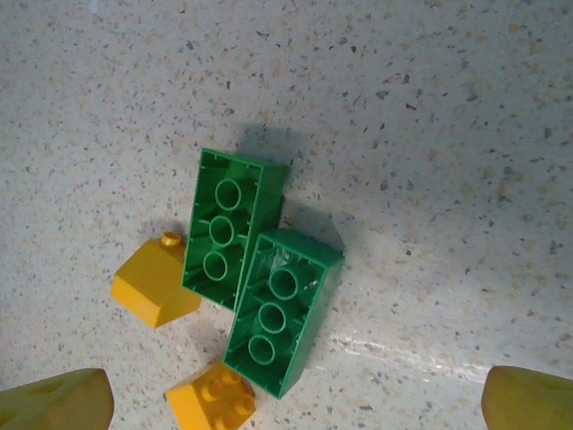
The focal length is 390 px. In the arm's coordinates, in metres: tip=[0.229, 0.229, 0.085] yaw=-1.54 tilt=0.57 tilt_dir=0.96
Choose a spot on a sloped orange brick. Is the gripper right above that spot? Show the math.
Sloped orange brick: pixel (155, 287)
Going straight down, the gripper lands at: (380, 305)
Gap right in the image ~ -0.098 m
Gap up in the image ~ 0.004 m
Image right, in the arm's axes = (cos(yaw), sin(yaw)) = (cos(-1.54), sin(-1.54)) = (0.031, -1.000)
Image up, in the arm's axes = (-sin(yaw), cos(yaw)) = (1.000, 0.031)
Move = gap right * image right + gap up * image up = -0.098 * (0.031, -1.000) + 0.004 * (1.000, 0.031) = (0.001, 0.098) m
New position = tip + move = (0.229, 0.229) + (0.001, 0.098) = (0.230, 0.327) m
Length of the move = sqrt(0.001**2 + 0.098**2) = 0.098 m
Lined up (within 0.02 m)? 0.098 >= 0.02, so no
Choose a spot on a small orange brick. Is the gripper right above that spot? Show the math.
Small orange brick: pixel (212, 405)
Going straight down, the gripper lands at: (380, 305)
Gap right in the image ~ -0.070 m
Gap up in the image ~ -0.049 m
Image right, in the arm's axes = (cos(yaw), sin(yaw)) = (cos(-1.54), sin(-1.54)) = (0.031, -1.000)
Image up, in the arm's axes = (-sin(yaw), cos(yaw)) = (1.000, 0.031)
Move = gap right * image right + gap up * image up = -0.070 * (0.031, -1.000) + (-0.049) * (1.000, 0.031) = (-0.051, 0.068) m
New position = tip + move = (0.229, 0.229) + (-0.051, 0.068) = (0.178, 0.297) m
Length of the move = sqrt((-0.051)**2 + 0.068**2) = 0.085 m
Lined up (within 0.02 m)? 0.085 >= 0.02, so no
